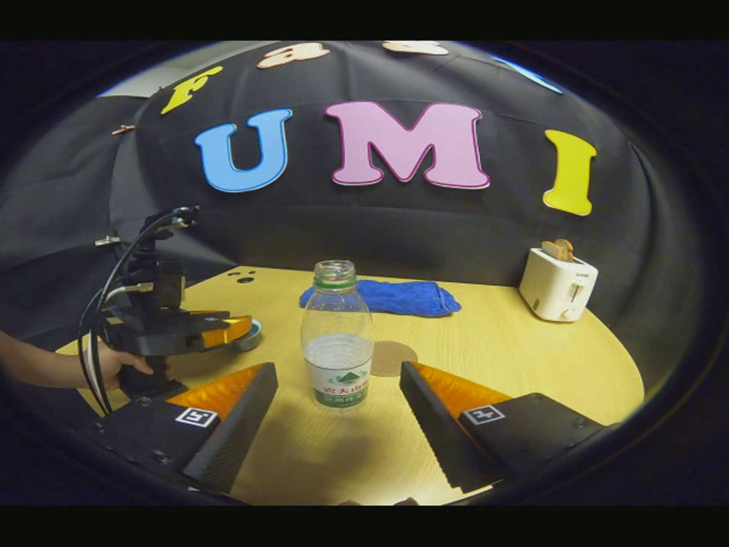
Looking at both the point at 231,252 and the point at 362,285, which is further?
the point at 231,252

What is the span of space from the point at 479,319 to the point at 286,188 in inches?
24.31

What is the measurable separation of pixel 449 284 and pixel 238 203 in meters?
0.708

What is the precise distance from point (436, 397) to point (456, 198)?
551 mm

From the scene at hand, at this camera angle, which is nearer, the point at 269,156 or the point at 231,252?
the point at 269,156

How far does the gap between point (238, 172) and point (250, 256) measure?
13.84 inches

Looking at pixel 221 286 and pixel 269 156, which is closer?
pixel 269 156

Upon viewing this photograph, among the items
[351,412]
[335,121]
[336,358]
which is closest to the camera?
[336,358]

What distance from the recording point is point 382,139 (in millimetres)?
458

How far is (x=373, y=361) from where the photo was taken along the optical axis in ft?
1.099

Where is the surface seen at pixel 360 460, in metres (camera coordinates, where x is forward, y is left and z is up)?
(0.156, -0.005, -0.217)

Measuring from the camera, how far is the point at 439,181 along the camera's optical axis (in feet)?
1.645

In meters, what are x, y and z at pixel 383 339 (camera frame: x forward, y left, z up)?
(0.398, -0.035, -0.132)

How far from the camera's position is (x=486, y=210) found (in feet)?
1.680

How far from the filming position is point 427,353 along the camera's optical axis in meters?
0.353

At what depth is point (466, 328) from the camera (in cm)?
42.3

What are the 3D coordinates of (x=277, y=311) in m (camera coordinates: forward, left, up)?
(0.491, 0.196, -0.097)

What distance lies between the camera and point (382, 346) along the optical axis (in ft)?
1.227

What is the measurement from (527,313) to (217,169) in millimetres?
991

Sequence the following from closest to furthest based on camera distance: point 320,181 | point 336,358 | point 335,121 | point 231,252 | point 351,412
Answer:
point 336,358, point 351,412, point 335,121, point 320,181, point 231,252

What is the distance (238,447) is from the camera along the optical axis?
53mm

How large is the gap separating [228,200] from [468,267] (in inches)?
30.56

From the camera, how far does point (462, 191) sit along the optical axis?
50.2 cm
